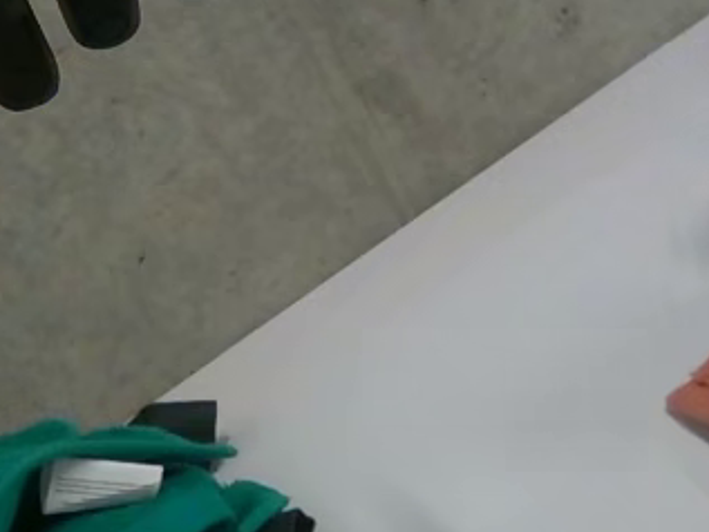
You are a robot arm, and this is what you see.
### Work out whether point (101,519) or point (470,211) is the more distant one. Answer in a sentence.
Of point (101,519) and point (470,211), the more distant from the viewpoint is point (470,211).

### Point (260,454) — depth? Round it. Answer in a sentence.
From where the picture was taken, point (260,454) is about 50 centimeters away.

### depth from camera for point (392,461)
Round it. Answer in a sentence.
Point (392,461) is at a depth of 42 centimeters.

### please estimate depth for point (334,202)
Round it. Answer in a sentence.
Point (334,202) lies at roughly 73 centimeters from the camera.

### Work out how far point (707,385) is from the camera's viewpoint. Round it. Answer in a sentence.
The camera is separated from point (707,385) by 33 centimeters.

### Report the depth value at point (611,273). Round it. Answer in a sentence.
Point (611,273) has a depth from the camera of 47 centimeters.

